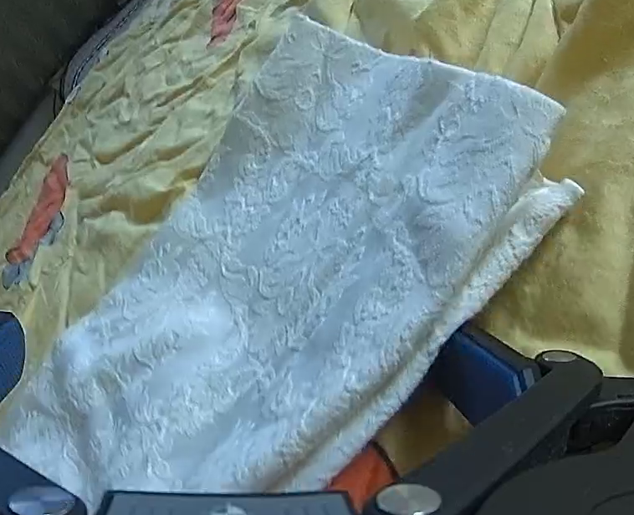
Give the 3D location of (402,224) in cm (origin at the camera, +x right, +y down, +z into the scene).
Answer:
(2.2, -0.8, 15.8)

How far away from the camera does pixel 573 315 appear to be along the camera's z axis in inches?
5.06

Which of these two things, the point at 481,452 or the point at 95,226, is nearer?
the point at 481,452

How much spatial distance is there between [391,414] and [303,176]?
0.107 meters

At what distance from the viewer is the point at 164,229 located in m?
0.274

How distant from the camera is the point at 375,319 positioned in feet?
0.493

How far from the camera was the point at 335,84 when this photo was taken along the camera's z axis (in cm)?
22.5

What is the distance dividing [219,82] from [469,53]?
218 millimetres

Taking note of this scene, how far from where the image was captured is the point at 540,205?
0.448 ft

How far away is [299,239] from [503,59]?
0.088 m

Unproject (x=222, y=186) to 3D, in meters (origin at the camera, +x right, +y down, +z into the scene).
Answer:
(-0.039, -0.029, 0.258)

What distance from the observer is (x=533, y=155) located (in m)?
0.132

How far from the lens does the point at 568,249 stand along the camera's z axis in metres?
0.137

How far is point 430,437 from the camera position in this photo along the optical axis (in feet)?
0.467

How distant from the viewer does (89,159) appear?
0.538 m

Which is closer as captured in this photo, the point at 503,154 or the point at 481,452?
the point at 481,452

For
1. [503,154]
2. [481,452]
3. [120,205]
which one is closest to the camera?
[481,452]

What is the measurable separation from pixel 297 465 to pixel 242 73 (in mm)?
255

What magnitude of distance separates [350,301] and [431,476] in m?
0.096

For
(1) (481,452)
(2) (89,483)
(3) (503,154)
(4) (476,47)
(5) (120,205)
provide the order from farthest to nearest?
(5) (120,205), (2) (89,483), (4) (476,47), (3) (503,154), (1) (481,452)

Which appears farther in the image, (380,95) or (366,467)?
(380,95)

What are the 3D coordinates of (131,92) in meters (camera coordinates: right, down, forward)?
(-0.169, -0.150, 0.542)

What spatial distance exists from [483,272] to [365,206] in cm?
5.1
